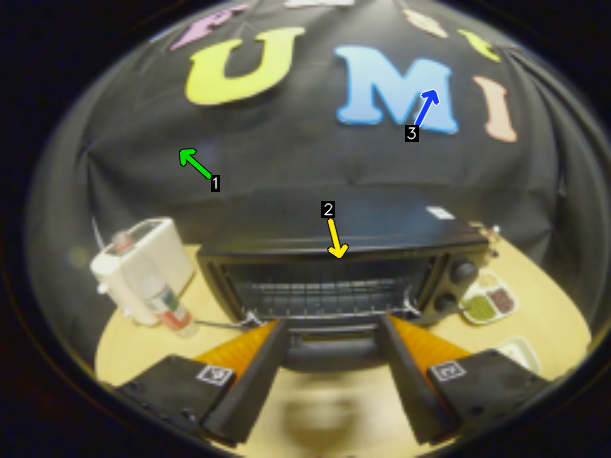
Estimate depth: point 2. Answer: 184 mm.
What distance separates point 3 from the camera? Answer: 361 mm.
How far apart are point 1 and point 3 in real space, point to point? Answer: 725 mm.
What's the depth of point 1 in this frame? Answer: 452 mm.
